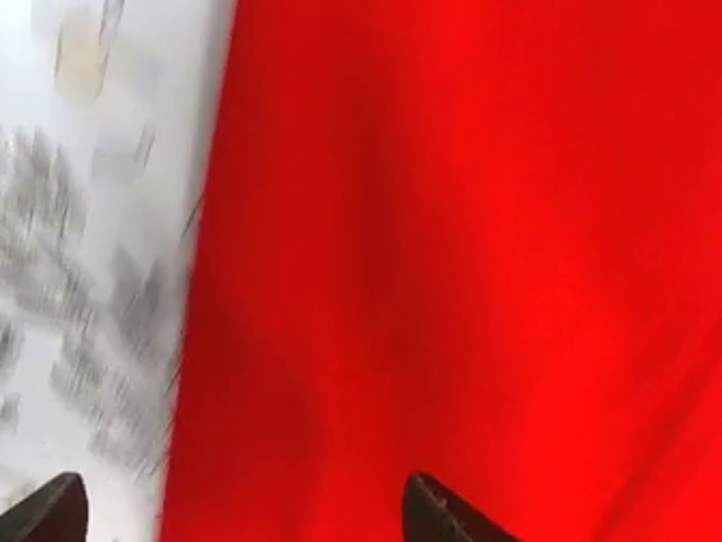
Input: How far must I translate sideways so my jaws align with the red cloth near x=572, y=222?
Output: Right 2.4 inches.
Input: Checking: how far is the red cloth from my camera right now?
Output: Approx. 6.2 inches.
